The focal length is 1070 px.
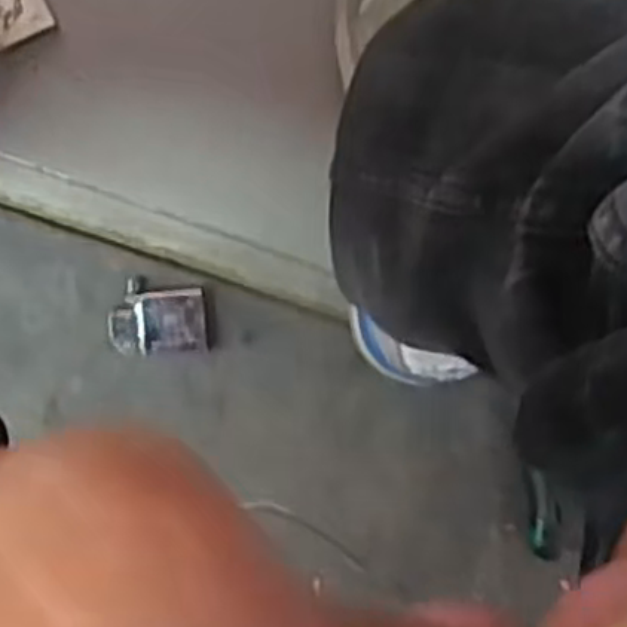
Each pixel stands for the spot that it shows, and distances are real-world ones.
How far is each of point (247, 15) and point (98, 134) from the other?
0.113 meters

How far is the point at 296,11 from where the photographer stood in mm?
630

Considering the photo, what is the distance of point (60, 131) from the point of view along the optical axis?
608 millimetres

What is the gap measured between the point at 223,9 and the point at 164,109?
6.8cm

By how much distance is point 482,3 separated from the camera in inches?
15.47

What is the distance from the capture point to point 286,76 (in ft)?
2.092

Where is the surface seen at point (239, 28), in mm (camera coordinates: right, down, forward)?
(-44, -169, 628)

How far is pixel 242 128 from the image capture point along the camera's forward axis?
25.11 inches

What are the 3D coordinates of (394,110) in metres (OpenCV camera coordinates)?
(0.034, -0.085, 0.449)

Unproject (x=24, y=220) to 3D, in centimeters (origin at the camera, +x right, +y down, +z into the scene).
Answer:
(-16.3, -5.2, 59.7)

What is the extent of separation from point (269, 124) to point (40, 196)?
0.142 metres

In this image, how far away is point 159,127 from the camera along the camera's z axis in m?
0.625

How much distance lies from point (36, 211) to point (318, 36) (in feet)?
0.643

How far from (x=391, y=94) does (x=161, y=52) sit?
0.216 metres

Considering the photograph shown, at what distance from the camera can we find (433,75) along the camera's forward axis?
16.49 inches

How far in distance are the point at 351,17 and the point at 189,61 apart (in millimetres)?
103

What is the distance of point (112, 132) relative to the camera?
2.025 ft

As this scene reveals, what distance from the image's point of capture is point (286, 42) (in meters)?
0.634
